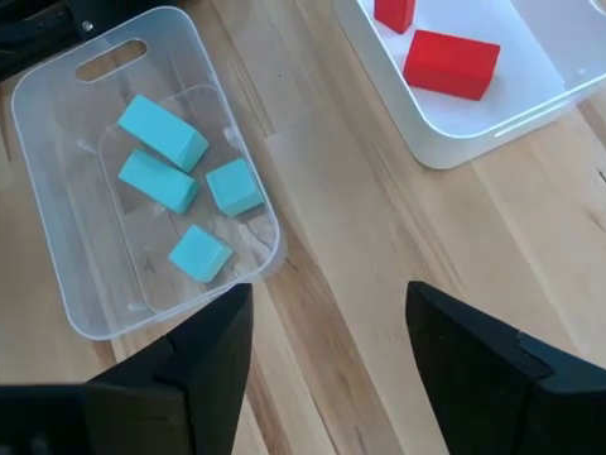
1. If a gradient fades the image to black at its bottom edge, which of the teal cube at (x=163, y=132) or the red bar block at (x=452, y=62) would be dimmed more?
(A) the teal cube
(B) the red bar block
(A) the teal cube
2. From the point of view of a person staring straight into this camera, is the white bin at (x=570, y=44) toward their left or right?
(A) right
(B) left
(B) left
3. In pixel coordinates with the origin at the top-left and y increasing downward, which has the larger y value: the red bar block at (x=452, y=62) or the teal cube at (x=163, y=132)?
(A) the teal cube
(B) the red bar block
(A) the teal cube
4. If a visual-servo error is the red bar block at (x=452, y=62)'s pixel position minus the teal cube at (x=163, y=132)'s, does the x part of that error point right or left?
(A) right
(B) left
(A) right
5. Would lifting the white bin at (x=570, y=44) straight up in the picture leave it on the left side of the image?
(A) yes
(B) no
(B) no
6. In an image editor, if I drag the gripper horizontally until it overlaps the teal cube at (x=163, y=132), which direction, left or right, do I drag?
(A) left
(B) right
(A) left
